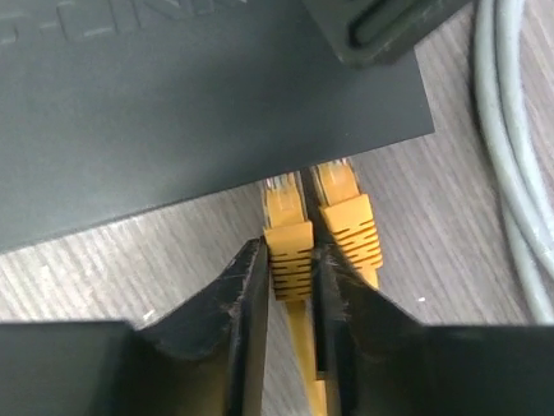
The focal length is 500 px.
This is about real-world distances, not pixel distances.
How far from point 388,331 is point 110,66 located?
0.301ft

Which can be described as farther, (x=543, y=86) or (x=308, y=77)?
(x=543, y=86)

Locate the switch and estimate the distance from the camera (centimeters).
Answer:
(84, 79), 12.4 centimeters

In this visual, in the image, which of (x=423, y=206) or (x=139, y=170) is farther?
(x=423, y=206)

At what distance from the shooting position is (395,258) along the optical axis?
156mm

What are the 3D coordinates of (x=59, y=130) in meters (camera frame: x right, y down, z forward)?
(-0.053, -0.019, 0.123)

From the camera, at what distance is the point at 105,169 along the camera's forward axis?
12.5 centimetres

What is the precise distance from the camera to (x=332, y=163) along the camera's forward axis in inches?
5.38

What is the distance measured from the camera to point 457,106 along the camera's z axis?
155 millimetres

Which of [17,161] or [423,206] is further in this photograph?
[423,206]

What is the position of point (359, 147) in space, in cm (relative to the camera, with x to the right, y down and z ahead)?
(2.2, -1.6, 13.2)

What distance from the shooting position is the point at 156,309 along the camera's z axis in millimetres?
150

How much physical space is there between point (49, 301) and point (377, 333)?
0.350ft

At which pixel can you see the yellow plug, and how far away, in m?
[286, 226], 0.132 m

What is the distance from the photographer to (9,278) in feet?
0.48

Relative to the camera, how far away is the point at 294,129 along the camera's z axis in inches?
5.10

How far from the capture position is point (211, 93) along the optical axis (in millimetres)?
127

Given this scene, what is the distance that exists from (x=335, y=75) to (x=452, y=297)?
0.265ft

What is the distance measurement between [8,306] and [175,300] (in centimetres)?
4.7
